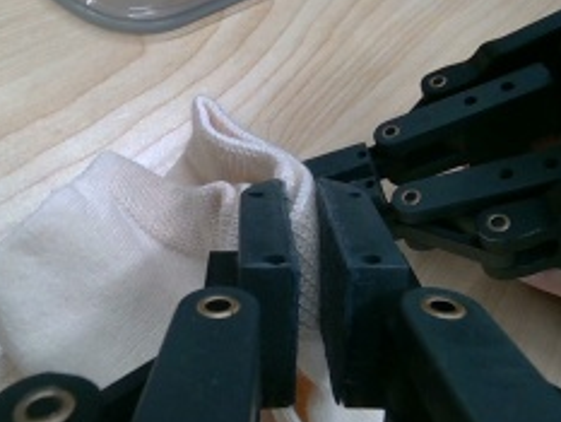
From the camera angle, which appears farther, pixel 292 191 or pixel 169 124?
pixel 169 124

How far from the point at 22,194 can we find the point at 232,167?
84mm

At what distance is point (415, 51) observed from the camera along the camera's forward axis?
0.27 meters

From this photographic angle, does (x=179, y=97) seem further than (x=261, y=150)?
Yes

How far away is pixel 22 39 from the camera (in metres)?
0.18

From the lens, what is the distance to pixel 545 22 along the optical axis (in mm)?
147

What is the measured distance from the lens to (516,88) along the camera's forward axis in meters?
0.14

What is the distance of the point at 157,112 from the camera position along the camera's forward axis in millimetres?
188

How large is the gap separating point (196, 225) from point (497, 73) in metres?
0.10

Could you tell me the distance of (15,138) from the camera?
0.527 ft

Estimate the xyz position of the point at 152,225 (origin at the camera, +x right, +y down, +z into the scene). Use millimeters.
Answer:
(-25, 3, 101)

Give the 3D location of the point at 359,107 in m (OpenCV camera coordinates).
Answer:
(0.034, -0.045, 0.230)

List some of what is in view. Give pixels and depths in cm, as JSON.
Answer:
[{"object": "sock", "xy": [126, 256], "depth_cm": 9.8}]

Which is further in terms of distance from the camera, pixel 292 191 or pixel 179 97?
pixel 179 97

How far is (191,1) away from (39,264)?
169 millimetres

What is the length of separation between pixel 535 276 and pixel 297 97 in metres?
0.12

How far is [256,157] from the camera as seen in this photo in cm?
10.0

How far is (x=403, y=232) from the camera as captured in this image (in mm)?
142
